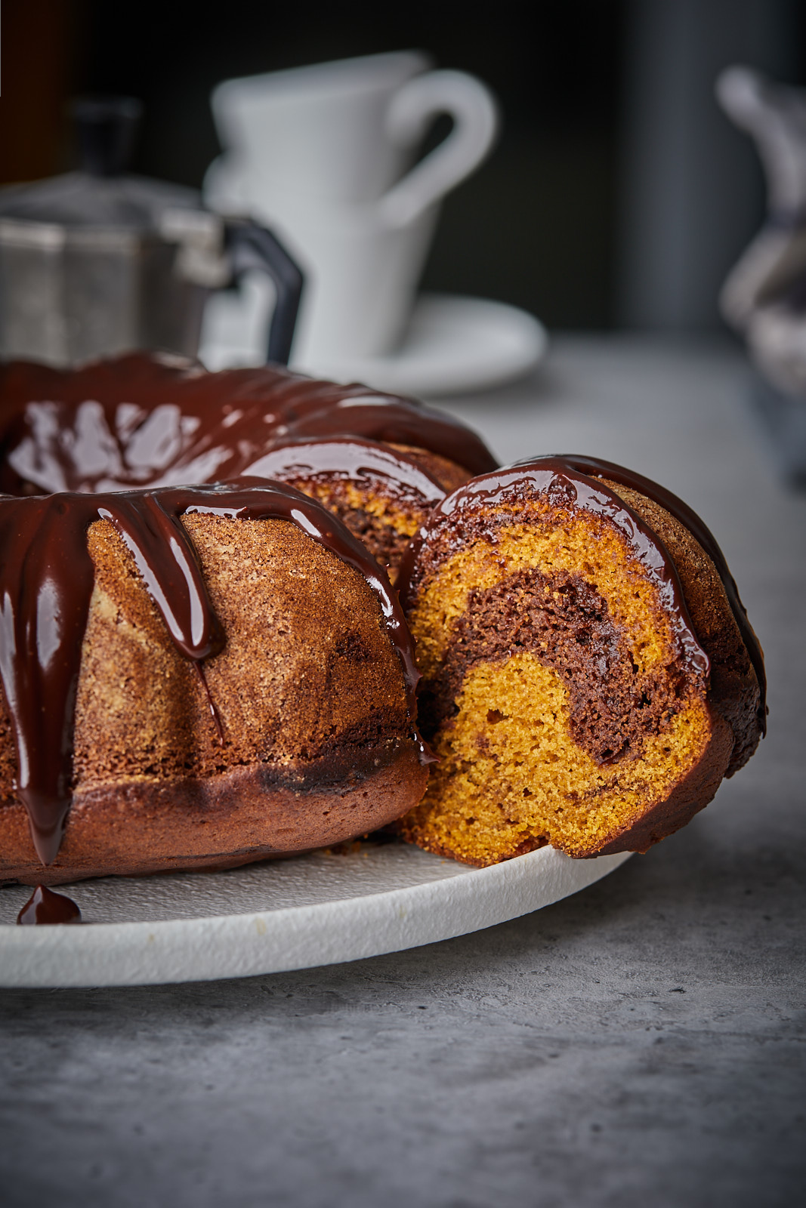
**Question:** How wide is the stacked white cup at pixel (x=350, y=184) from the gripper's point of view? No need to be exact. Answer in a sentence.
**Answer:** The true width of the stacked white cup at pixel (x=350, y=184) is 114 millimeters.

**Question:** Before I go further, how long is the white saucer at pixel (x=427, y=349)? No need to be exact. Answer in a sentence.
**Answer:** Along its longest axis, the white saucer at pixel (x=427, y=349) measures 132 millimeters.

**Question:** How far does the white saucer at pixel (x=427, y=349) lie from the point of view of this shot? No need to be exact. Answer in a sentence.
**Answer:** The range from the camera to the white saucer at pixel (x=427, y=349) is 807 millimeters.

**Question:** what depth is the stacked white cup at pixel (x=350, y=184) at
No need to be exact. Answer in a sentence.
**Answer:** Relative to the camera, the stacked white cup at pixel (x=350, y=184) sits at a depth of 752 millimeters.

